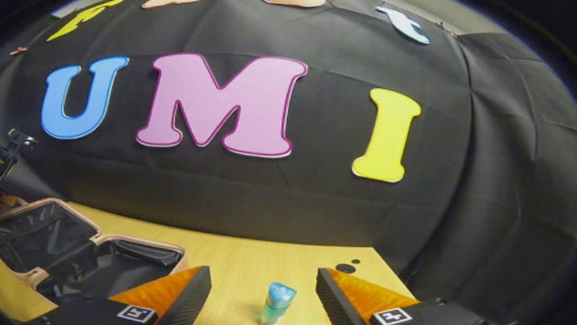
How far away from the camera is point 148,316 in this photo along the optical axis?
52 mm

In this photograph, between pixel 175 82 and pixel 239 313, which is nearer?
pixel 239 313

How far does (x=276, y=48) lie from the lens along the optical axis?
0.464 meters

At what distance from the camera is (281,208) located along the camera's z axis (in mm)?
546

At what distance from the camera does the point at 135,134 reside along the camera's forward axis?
17.19 inches

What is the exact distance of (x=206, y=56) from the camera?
440 millimetres

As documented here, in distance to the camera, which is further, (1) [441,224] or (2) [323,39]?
(1) [441,224]

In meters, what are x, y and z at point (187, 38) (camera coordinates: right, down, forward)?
(-0.231, -0.362, 0.424)

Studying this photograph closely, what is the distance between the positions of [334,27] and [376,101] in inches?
9.91

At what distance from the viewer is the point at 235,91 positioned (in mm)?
463

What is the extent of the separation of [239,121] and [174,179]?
223 millimetres

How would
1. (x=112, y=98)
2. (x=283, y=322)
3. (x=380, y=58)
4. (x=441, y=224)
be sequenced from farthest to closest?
(x=441, y=224)
(x=380, y=58)
(x=112, y=98)
(x=283, y=322)

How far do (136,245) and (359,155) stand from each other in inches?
22.62

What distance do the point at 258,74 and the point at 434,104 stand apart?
526 millimetres

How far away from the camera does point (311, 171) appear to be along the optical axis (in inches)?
20.81

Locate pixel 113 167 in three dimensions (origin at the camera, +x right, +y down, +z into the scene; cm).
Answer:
(-45.2, 0.0, 44.7)

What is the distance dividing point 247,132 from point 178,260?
343mm

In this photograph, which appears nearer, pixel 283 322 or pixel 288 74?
pixel 283 322

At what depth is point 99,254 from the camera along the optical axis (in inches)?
11.79

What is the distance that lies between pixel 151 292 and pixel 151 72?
538 mm

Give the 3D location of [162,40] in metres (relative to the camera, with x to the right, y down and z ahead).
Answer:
(-0.300, -0.370, 0.411)

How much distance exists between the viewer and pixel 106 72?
1.264 ft

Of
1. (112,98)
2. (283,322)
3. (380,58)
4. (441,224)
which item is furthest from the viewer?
(441,224)
